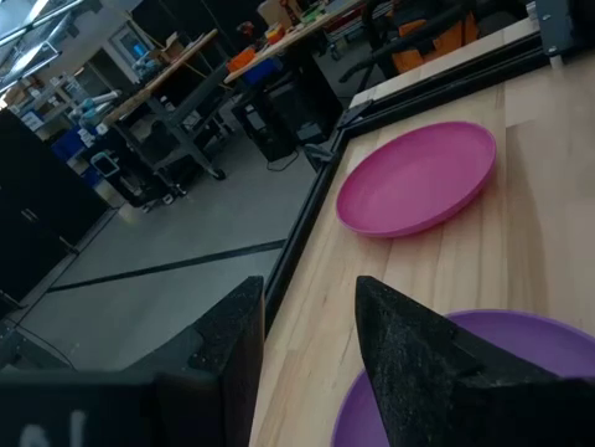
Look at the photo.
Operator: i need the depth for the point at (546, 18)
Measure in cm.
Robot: It's 56.2cm away.
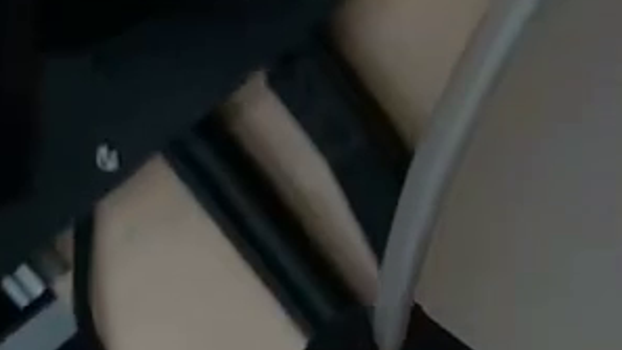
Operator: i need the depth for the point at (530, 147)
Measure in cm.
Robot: It's 11.3cm away.
